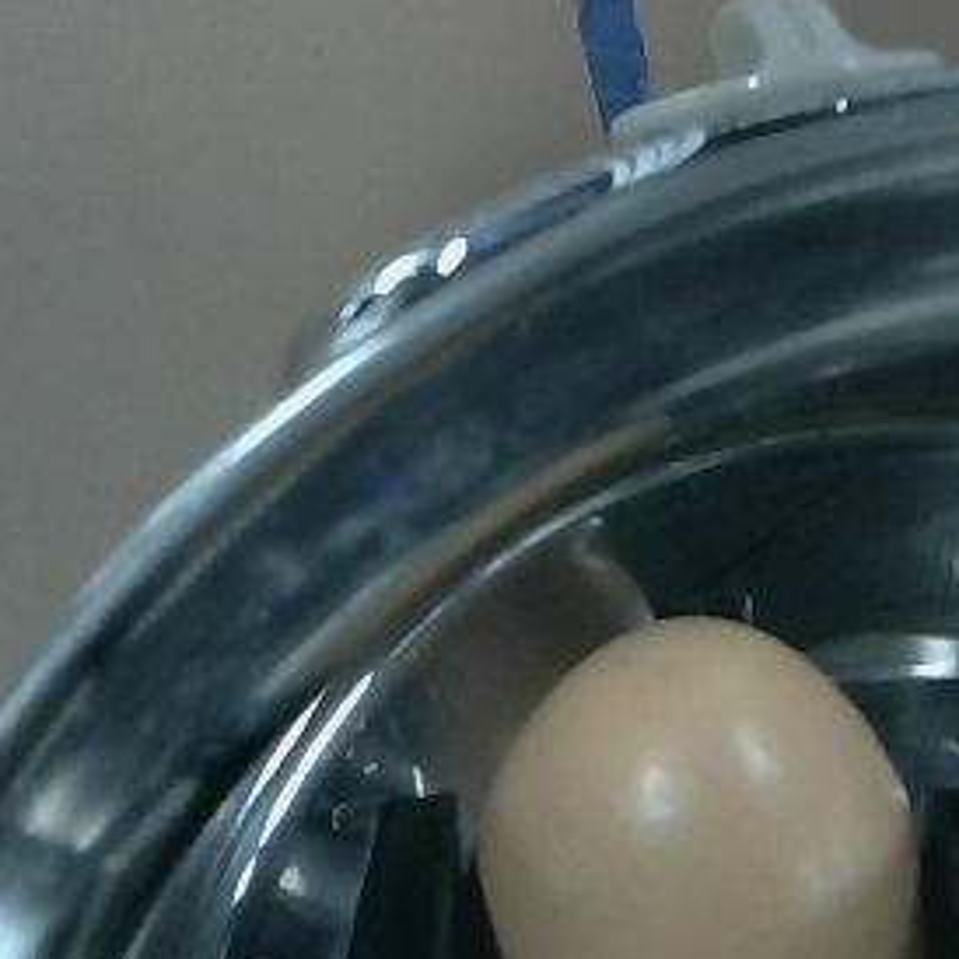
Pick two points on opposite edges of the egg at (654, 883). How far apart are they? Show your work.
Physical size ≈ 3.7 cm
Edge pixels: (484, 883), (915, 883)
Size in the image = 915 - 484 = 431 px
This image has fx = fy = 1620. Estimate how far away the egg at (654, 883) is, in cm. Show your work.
Depth = focal length × physical size / size in the image = 1620 × 3.7 / 431 = 13.9 cm
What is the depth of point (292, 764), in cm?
16.7
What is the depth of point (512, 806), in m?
0.142
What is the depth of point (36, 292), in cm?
25.2
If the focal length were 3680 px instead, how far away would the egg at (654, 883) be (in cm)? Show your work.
Depth = focal length × physical size / size in the image = 3680 × 3.7 / 431 = 31.6 cm
